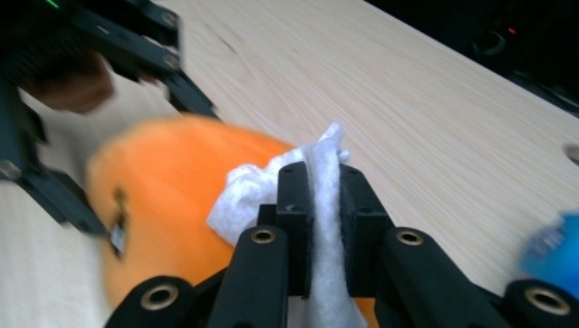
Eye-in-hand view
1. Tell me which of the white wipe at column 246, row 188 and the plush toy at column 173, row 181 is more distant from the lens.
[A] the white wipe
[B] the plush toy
B
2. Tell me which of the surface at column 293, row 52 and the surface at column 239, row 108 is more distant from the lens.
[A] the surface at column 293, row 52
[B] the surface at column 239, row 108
A
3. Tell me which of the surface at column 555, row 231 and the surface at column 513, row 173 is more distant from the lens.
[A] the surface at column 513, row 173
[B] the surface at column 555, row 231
A
